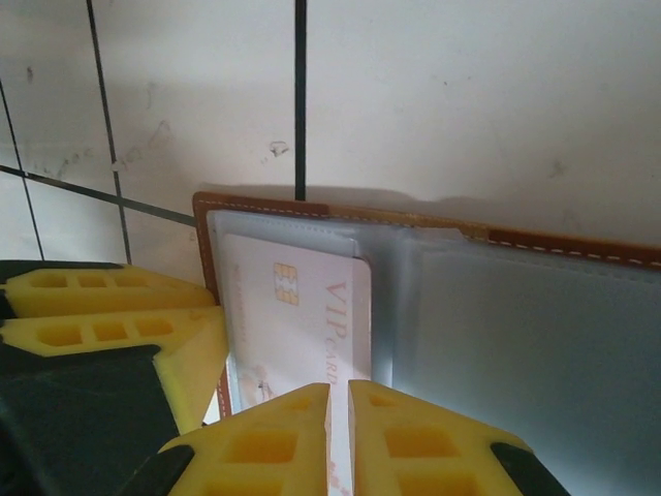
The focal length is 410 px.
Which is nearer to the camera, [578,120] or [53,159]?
[578,120]

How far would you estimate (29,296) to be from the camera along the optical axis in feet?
0.387

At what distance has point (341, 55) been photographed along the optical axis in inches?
3.90

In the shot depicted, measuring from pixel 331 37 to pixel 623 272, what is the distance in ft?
0.269

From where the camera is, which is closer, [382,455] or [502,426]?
[382,455]

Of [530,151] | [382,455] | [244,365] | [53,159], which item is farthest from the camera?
[53,159]

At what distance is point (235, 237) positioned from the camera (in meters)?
0.122

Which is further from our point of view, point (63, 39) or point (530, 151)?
point (63, 39)

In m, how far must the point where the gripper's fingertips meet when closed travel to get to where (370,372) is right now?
0.016

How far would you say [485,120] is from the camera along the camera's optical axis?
0.085 metres

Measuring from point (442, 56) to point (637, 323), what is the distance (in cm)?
6.5

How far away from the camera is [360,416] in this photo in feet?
0.236

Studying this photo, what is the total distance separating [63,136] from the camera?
189 millimetres

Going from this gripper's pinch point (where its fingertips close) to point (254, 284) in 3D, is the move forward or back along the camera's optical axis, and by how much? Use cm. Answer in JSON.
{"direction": "forward", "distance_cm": 3.0}

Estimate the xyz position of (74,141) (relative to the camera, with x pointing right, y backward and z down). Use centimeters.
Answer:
(-11.7, -18.5, -5.1)

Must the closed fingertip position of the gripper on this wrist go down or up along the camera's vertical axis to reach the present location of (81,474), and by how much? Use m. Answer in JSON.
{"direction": "down", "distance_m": 0.022}

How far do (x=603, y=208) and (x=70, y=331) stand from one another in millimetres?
129

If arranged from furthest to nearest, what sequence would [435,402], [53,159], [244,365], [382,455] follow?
1. [53,159]
2. [244,365]
3. [435,402]
4. [382,455]

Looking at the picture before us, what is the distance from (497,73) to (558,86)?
0.012 m

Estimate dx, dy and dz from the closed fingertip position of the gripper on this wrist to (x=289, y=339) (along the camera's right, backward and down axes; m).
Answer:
(-0.014, -0.027, -0.009)

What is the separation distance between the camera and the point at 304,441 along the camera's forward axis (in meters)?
0.065

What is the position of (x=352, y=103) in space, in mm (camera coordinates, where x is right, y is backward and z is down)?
(6, -101, -37)

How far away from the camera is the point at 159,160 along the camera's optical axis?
0.152 metres

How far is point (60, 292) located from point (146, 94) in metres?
0.075

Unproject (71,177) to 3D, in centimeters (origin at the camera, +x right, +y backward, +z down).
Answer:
(-12.5, -19.6, -3.6)

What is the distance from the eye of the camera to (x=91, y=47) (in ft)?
0.516

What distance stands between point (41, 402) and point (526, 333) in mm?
109
